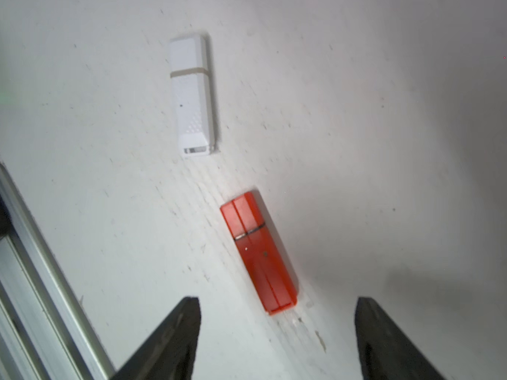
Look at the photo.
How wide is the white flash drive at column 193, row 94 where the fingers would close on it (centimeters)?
about 1.9 cm
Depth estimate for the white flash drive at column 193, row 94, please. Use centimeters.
about 11.8 cm
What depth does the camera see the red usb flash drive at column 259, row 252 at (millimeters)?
about 117 mm
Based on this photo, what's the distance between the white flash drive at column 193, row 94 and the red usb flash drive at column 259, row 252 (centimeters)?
about 7.6 cm
